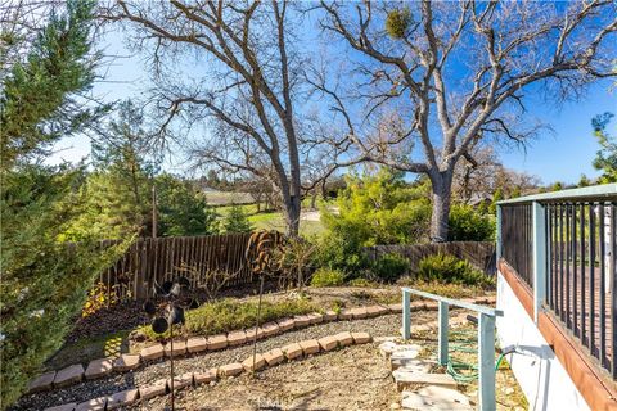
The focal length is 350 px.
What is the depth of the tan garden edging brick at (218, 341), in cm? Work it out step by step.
Endpoints: (207, 342), (227, 342)
Physical size ≈ 23.1 cm
Apparent size = 227 - 207 = 20 px
Distance = focal length × physical size / apparent size = 350 × 23.1 / 20 = 404.3 cm
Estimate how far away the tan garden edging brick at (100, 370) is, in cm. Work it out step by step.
Endpoints: (85, 371), (112, 365)
Physical size ≈ 27.2 cm
Apparent size = √((112 - 85)² + (371 - 365)²) = 28 px
Distance = focal length × physical size / apparent size = 350 × 27.2 / 28 = 340.0 cm
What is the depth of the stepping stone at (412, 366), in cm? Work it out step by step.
Endpoints: (391, 365), (433, 366)
Physical size ≈ 37.1 cm
Apparent size = √((433 - 391)² + (366 - 365)²) = 42 px
Distance = focal length × physical size / apparent size = 350 × 37.1 / 42 = 309.2 cm
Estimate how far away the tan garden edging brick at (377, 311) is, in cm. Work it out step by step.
Endpoints: (366, 312), (388, 309)
Physical size ≈ 32.1 cm
Apparent size = √((388 - 366)² + (312 - 309)²) = 22 px
Distance = focal length × physical size / apparent size = 350 × 32.1 / 22 = 510.7 cm
